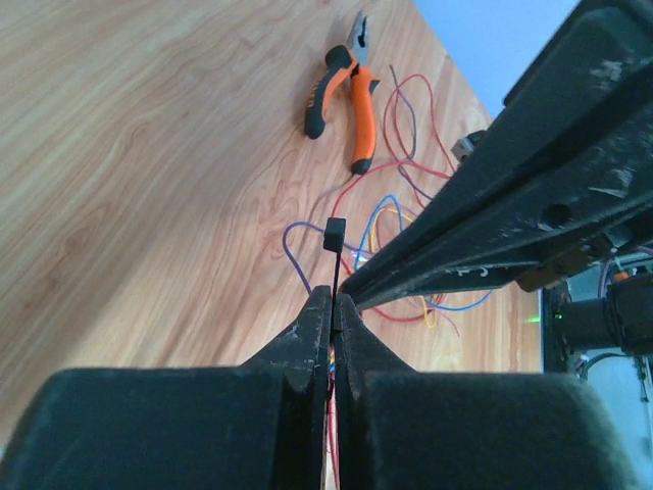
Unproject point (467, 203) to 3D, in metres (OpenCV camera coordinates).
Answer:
(0.045, -0.015, 0.134)

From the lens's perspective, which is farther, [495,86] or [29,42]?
[495,86]

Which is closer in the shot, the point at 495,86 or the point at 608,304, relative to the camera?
the point at 608,304

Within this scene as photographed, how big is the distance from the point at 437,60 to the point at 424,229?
43.0 cm

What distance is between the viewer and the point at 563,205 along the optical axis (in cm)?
12.0

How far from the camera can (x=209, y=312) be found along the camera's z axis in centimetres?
19.4

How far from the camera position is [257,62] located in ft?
0.872

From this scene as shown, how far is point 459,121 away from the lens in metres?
0.485

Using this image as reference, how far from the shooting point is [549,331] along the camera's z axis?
0.487 meters

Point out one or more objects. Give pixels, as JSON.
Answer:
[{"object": "zip tie", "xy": [335, 235]}]

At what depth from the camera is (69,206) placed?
0.535 feet

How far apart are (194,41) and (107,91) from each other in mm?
70

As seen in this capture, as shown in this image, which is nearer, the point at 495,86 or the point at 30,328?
the point at 30,328

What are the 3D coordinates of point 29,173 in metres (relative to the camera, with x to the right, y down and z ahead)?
(-0.121, -0.030, 0.156)

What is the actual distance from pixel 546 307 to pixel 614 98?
18.08 inches

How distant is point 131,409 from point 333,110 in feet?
0.995

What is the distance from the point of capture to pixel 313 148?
0.282 metres

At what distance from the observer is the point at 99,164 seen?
176 mm
